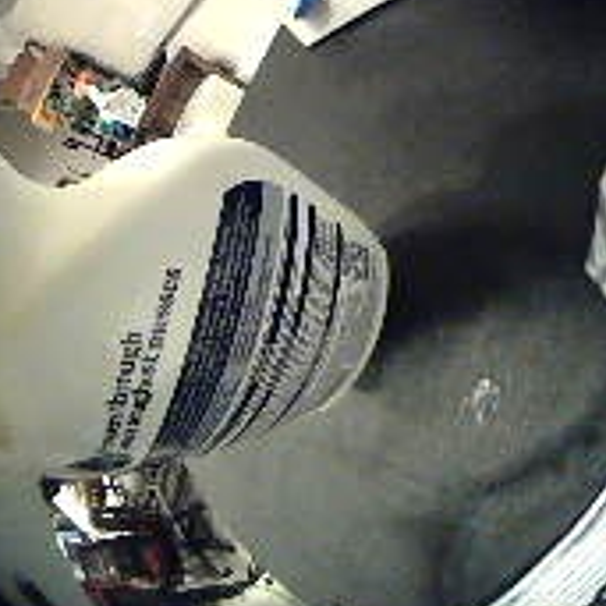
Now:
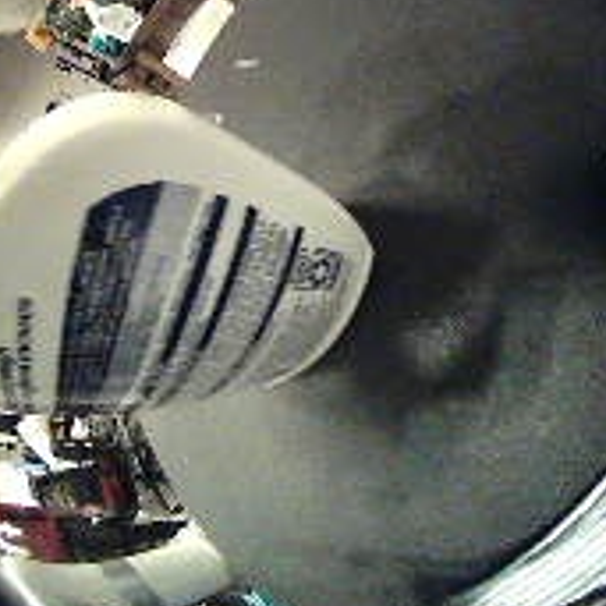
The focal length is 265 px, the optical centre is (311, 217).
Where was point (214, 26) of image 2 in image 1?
[216, 106]
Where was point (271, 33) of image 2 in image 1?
[283, 133]
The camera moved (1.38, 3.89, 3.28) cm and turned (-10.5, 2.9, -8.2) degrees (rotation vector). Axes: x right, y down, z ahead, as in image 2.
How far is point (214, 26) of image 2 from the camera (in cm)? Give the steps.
Same point in image 1: (216, 106)
Lens distortion: too large to triangulate
Estimated depth ≈ 70.3 cm
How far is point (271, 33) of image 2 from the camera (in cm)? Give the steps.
Same point in image 1: (283, 133)
Lens distortion: too large to triangulate
Estimated depth ≈ 24.5 cm
